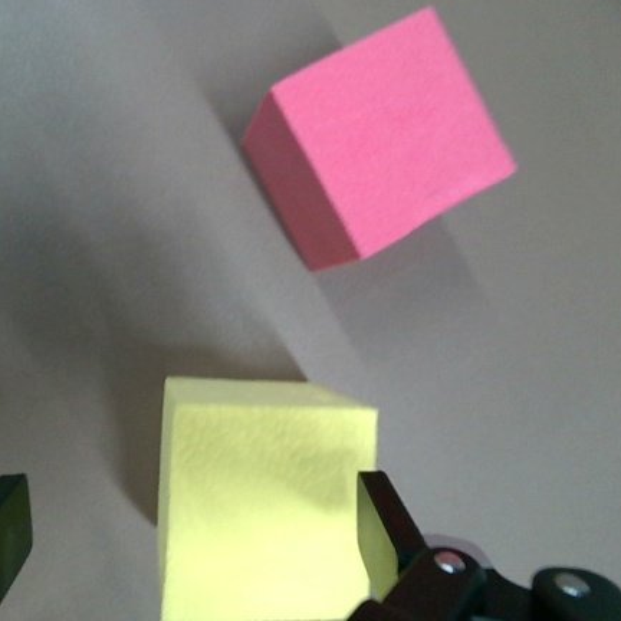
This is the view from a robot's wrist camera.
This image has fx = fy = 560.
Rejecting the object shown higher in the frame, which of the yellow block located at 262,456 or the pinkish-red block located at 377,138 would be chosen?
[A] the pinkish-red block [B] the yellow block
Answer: [B]
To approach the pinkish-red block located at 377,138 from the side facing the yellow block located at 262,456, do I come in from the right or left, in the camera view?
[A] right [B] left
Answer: [B]
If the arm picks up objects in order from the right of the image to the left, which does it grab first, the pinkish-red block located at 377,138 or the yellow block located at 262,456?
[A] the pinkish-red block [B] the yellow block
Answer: [A]
